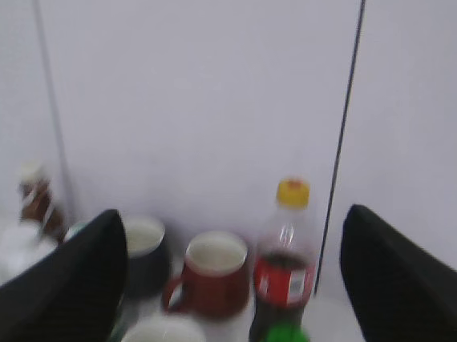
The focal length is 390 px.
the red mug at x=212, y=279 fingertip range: 362 millimeters.
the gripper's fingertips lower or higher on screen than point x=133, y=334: Higher.
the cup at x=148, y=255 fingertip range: 417 millimeters.
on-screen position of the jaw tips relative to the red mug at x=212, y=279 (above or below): Above.
